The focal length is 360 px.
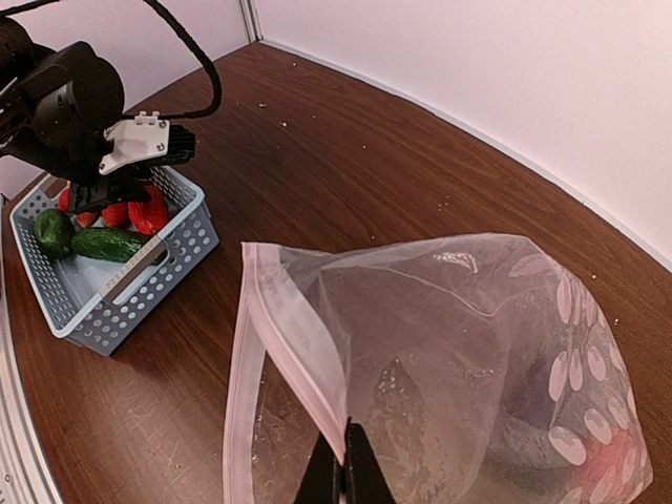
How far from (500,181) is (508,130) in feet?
0.314

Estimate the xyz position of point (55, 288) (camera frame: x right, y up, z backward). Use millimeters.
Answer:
(-347, -46, -334)

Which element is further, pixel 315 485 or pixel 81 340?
pixel 81 340

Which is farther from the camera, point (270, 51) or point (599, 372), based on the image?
point (270, 51)

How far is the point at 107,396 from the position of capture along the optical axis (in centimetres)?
29.9

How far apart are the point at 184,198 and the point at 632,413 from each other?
1.758 feet

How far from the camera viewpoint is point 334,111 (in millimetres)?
531

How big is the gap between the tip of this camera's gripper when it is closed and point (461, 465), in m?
0.232

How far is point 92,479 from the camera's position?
0.808ft

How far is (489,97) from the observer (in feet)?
1.463

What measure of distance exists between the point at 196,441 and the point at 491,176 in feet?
1.482

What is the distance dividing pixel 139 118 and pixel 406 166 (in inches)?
12.67

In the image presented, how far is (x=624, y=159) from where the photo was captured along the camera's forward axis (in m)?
0.334

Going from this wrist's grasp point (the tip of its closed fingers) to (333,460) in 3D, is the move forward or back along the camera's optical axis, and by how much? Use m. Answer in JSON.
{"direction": "back", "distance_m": 0.019}

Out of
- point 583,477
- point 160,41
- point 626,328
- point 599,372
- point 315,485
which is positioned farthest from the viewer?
point 160,41

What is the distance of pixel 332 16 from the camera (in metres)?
0.561

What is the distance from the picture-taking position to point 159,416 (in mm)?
288

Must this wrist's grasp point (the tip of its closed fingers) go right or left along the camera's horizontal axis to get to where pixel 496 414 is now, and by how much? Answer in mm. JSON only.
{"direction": "right", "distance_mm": 136}

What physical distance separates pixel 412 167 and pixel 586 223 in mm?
242

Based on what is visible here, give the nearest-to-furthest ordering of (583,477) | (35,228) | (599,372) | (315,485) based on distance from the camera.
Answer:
(315,485) → (583,477) → (599,372) → (35,228)

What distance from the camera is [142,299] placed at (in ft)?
1.072

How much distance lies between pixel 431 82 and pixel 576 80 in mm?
236

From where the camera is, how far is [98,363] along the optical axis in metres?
0.320

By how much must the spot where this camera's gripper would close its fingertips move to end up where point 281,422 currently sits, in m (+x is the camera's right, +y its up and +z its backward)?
(-0.054, -0.097, -0.194)

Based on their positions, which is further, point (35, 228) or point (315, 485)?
point (35, 228)

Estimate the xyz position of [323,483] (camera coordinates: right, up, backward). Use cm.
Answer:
(-0.4, -4.9, -6.4)

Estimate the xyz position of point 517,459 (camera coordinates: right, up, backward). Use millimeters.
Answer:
(155, -184, -250)
